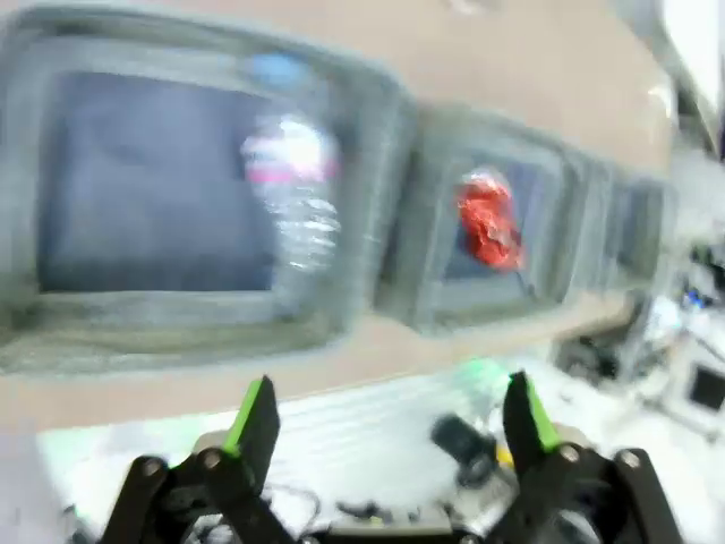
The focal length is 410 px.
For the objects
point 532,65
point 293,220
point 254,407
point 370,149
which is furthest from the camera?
point 532,65

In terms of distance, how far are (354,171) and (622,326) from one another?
1.467 meters

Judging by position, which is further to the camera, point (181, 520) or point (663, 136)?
point (663, 136)

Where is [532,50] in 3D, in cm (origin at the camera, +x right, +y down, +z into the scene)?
(21.2, -29.3, 44.1)

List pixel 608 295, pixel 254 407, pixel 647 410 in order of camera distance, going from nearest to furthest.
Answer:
1. pixel 254 407
2. pixel 608 295
3. pixel 647 410

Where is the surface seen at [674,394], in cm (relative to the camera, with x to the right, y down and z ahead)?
(211.4, 80.4, 218.3)

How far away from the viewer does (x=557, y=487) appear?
3.23 inches

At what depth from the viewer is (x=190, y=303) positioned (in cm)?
31.6

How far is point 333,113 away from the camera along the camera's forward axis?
0.324 metres

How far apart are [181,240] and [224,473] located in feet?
0.811

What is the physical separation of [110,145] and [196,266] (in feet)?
0.391

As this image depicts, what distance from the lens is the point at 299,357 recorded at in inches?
11.81

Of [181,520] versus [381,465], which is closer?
[181,520]

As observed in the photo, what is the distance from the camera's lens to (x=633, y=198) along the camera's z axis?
70.7cm

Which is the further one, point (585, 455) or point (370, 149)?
point (370, 149)

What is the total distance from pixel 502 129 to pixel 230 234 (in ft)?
0.969

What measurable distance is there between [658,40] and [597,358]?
145.1cm

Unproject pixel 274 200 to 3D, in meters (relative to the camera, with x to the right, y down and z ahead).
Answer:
(-0.068, -0.057, 0.289)

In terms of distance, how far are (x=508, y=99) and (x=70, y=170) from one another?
458mm

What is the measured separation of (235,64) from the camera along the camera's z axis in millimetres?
270

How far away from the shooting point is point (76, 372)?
0.210 m

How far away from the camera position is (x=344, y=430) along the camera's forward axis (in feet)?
2.209

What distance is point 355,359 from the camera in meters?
0.445
